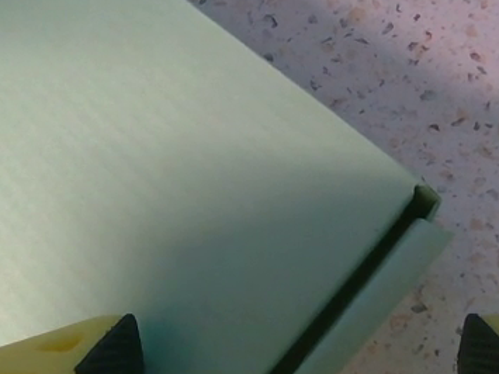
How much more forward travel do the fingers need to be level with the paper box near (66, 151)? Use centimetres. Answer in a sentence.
The forward distance from the fingertips along the tool axis to the paper box near (66, 151) is 2.5 cm.
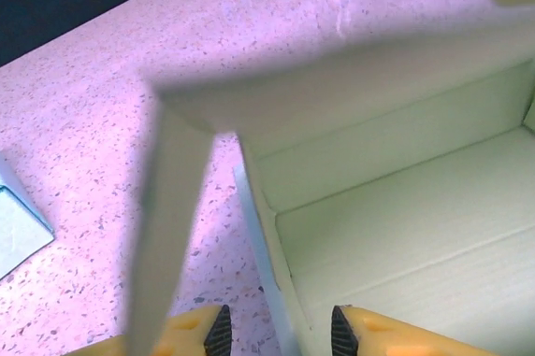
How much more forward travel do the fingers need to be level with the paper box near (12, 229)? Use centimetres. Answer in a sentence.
The forward distance from the fingertips along the tool axis to the paper box near (12, 229) is 9.5 cm.
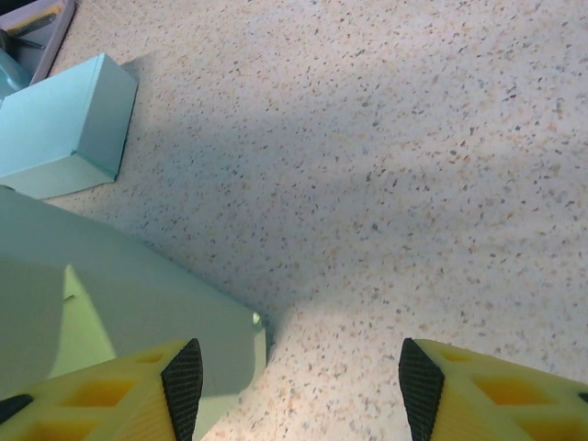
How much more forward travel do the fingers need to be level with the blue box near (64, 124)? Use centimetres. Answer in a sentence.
The forward distance from the fingertips along the tool axis to the blue box near (64, 124) is 23.6 cm.
